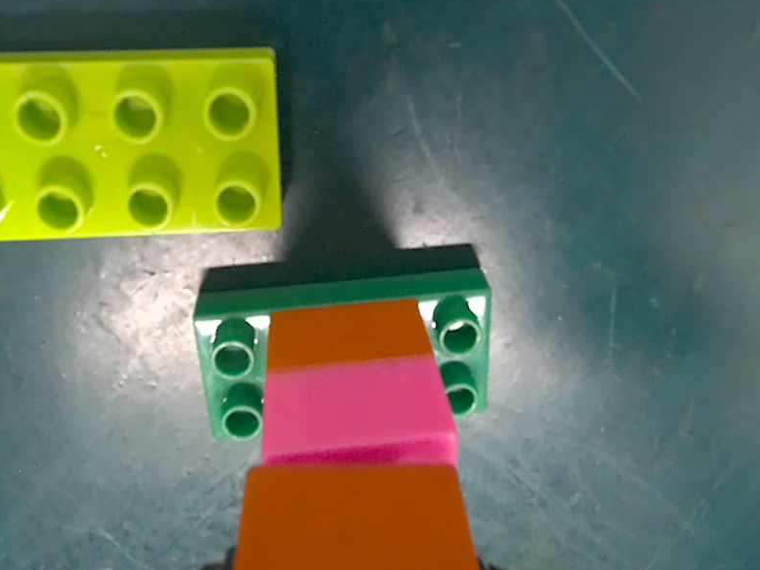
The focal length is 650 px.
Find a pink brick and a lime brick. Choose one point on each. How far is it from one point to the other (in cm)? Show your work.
Pink brick: pixel (345, 413), depth: about 10.5 cm
Lime brick: pixel (61, 142), depth: about 11.5 cm
Gap in the image plane: about 6.6 cm
Depth gap = 11.5 - 10.5 = 1.0 cm
Straight-line distance = sqrt(gap in the image plane^2 + depth gap^2) = sqrt(6.6^2 + 1.0^2) = 6.7 cm
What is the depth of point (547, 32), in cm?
11.9
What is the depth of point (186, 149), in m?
0.117
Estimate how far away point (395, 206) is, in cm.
13.1
